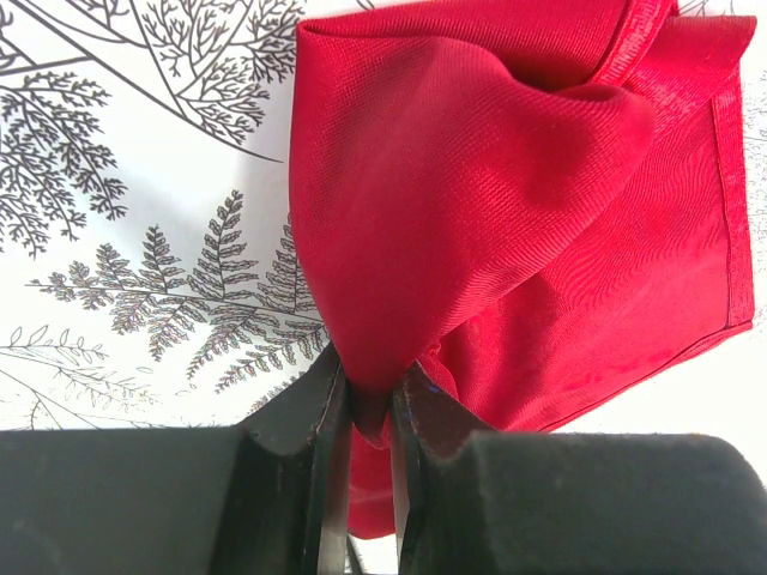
**Question:** Give the horizontal offset in the image from the fingertips to the bright red soft cloth napkin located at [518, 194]. Report lengths in cm. Round it. Say it as you would aloud.
**Answer:** right by three centimetres

**Question:** Looking at this photo, what's the depth of the bright red soft cloth napkin, in cm? Round it. Say it as you would aloud.
**Answer:** ten centimetres

